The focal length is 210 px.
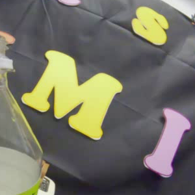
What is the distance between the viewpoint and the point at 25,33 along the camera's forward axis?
0.831m

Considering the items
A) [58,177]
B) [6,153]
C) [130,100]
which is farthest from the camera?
[130,100]

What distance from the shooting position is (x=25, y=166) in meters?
0.079

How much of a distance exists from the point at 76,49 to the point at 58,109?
12.06 inches

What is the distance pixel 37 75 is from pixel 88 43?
0.285 meters

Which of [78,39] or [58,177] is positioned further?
[78,39]

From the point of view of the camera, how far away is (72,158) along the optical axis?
0.721m

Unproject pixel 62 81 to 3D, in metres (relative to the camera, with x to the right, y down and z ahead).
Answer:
(-0.134, -0.067, 0.797)

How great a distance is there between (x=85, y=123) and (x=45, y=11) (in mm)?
597

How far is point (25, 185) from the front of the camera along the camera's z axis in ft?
0.252

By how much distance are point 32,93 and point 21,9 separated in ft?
1.566

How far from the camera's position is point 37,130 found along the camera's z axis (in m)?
0.719

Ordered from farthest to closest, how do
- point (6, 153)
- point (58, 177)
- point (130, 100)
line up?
point (130, 100) > point (58, 177) > point (6, 153)

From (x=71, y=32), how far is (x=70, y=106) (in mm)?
380

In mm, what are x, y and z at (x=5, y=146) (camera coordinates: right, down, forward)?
(-36, 23, 75)

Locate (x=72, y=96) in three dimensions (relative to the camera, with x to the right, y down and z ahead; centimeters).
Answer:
(-9.6, -0.2, 79.0)

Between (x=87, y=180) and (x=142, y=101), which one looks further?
(x=142, y=101)

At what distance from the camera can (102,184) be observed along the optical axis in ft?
2.363

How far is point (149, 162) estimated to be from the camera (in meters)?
0.785

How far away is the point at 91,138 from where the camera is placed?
0.760m

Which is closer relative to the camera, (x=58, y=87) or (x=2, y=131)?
(x=2, y=131)

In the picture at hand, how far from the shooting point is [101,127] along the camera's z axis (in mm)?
782

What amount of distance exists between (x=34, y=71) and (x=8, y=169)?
754 mm
